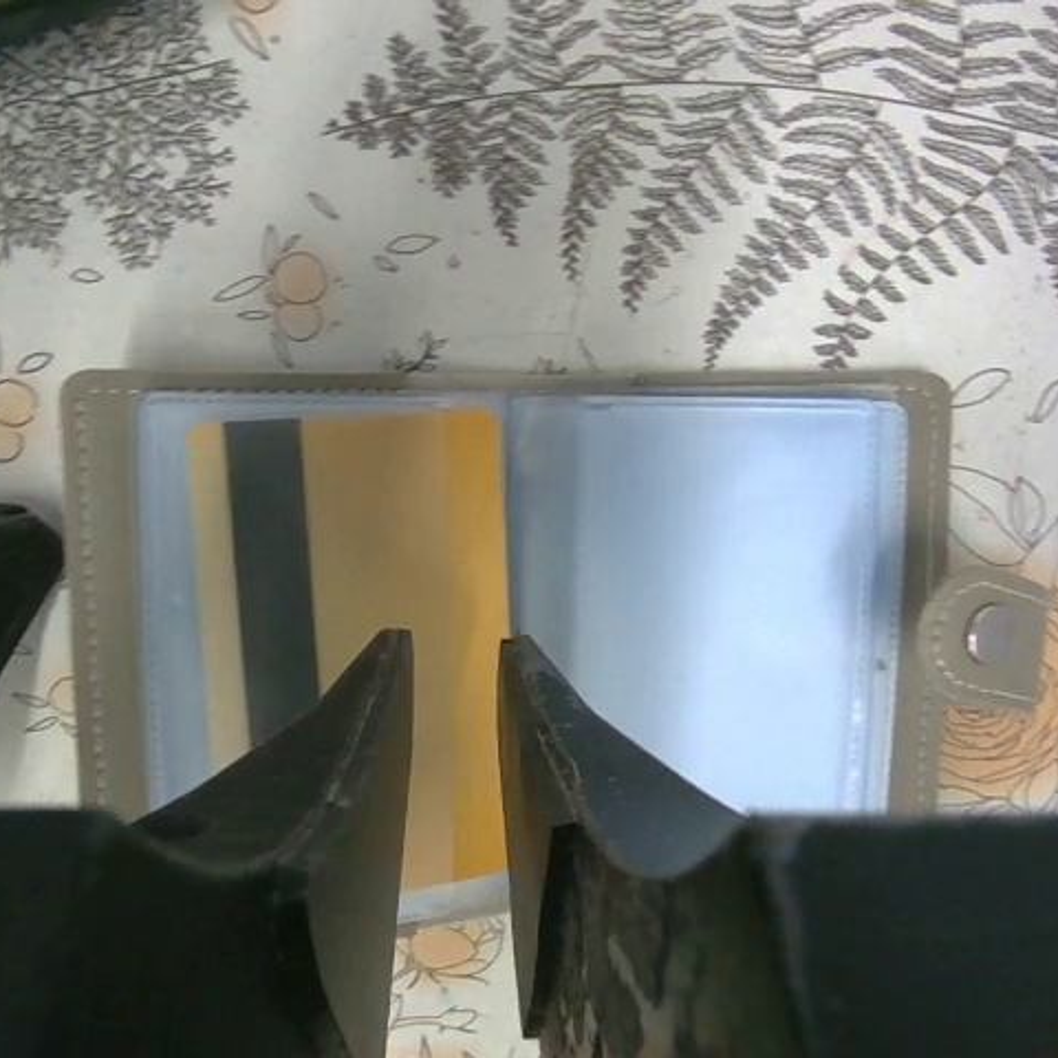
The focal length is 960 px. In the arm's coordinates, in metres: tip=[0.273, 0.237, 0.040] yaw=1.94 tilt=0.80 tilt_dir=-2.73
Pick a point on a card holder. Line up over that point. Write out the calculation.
Card holder: pixel (508, 596)
Going straight down, the gripper lands at: (459, 637)
Error right in the picture ≈ 0.009 m
Error up in the picture ≈ 0.006 m
Picture right, in the arm's axes = (cos(yaw), sin(yaw)) = (cos(1.94), sin(1.94)) = (-0.361, 0.933)
Picture up, in the arm's axes = (-sin(yaw), cos(yaw)) = (-0.933, -0.361)
Move = error right · picture right + error up · picture up = 0.009 · (-0.361, 0.933) + 0.006 · (-0.933, -0.361) = (-0.009, 0.006) m
New position = tip + move = (0.273, 0.237) + (-0.009, 0.006) = (0.264, 0.243) m
Length of the move = √((-0.009)² + 0.006²) = 0.011 m
Already lined up (within 0.02 m)? 0.011 < 0.02, so yes
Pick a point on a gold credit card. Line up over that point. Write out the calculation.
Gold credit card: pixel (397, 552)
Going straight down, the gripper lands at: (459, 637)
Error right in the picture ≈ -0.010 m
Error up in the picture ≈ 0.016 m
Picture right, in the arm's axes = (cos(yaw), sin(yaw)) = (cos(1.94), sin(1.94)) = (-0.361, 0.933)
Picture up, in the arm's axes = (-sin(yaw), cos(yaw)) = (-0.933, -0.361)
Move = error right · picture right + error up · picture up = -0.010 · (-0.361, 0.933) + 0.016 · (-0.933, -0.361) = (-0.011, -0.015) m
New position = tip + move = (0.273, 0.237) + (-0.011, -0.015) = (0.262, 0.222) m
Length of the move = √((-0.011)² + (-0.015)²) = 0.019 m
Already lined up (within 0.02 m)? 0.019 < 0.02, so yes
